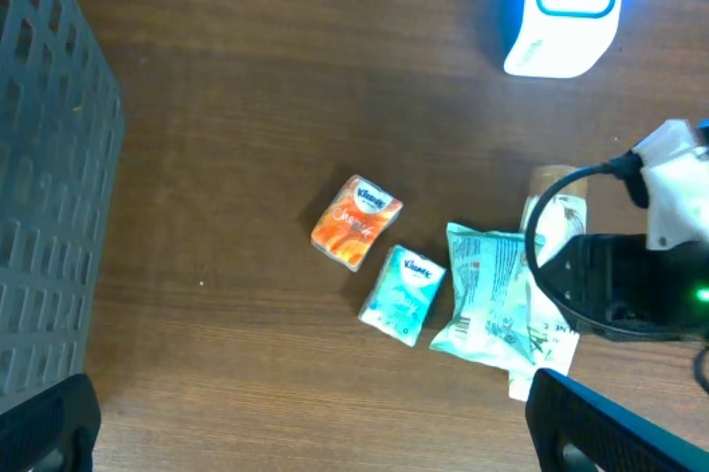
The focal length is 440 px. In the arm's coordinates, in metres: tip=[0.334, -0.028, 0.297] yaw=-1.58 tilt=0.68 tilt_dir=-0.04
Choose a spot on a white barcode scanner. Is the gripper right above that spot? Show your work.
White barcode scanner: at (566, 34)
Where the gripper would land: (305, 354)
Gap right in the picture ≈ 0.238 m
Gap up in the picture ≈ 0.294 m
Picture right, in the arm's axes = (cos(yaw), sin(yaw)) = (cos(-1.58), sin(-1.58)) = (-0.009, -1.000)
Picture up, in the arm's axes = (-sin(yaw), cos(yaw)) = (1.000, -0.009)
Move = gap right × picture right + gap up × picture up = 0.238 × (-0.009, -1.000) + 0.294 × (1.000, -0.009) = (0.292, -0.241) m
Goal = tip + move = (0.334, -0.028) + (0.292, -0.241) = (0.626, -0.269) m
Distance to move = √(0.292² + (-0.241)²) = 0.379 m
Lined up (within 0.02 m)? 0.379 ≥ 0.02, so no
